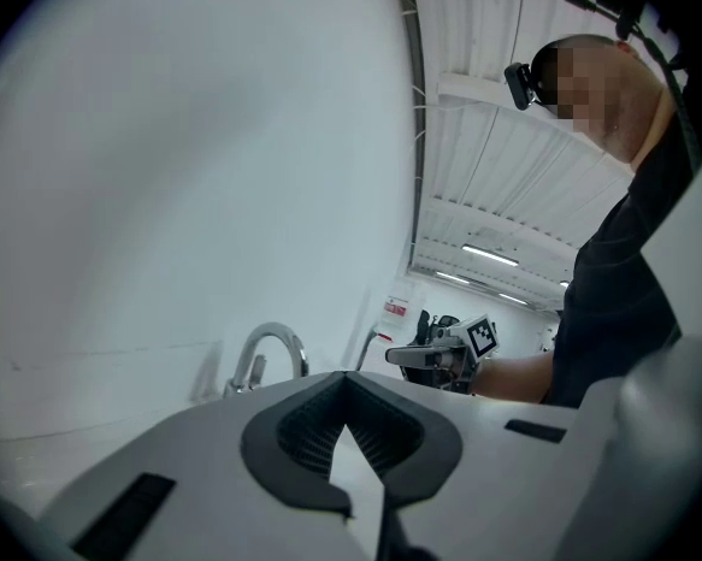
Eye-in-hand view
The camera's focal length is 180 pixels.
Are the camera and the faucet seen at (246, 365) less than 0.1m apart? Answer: No.
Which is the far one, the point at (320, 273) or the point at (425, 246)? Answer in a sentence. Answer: It would be the point at (425, 246).
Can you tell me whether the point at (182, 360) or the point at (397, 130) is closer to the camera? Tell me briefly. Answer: Closer: the point at (182, 360)
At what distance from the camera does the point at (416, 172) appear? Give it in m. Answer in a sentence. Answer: Its depth is about 2.111m.
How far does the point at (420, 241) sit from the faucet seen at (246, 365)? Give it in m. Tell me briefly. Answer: About 5.263m.
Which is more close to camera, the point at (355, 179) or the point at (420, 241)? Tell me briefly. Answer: the point at (355, 179)
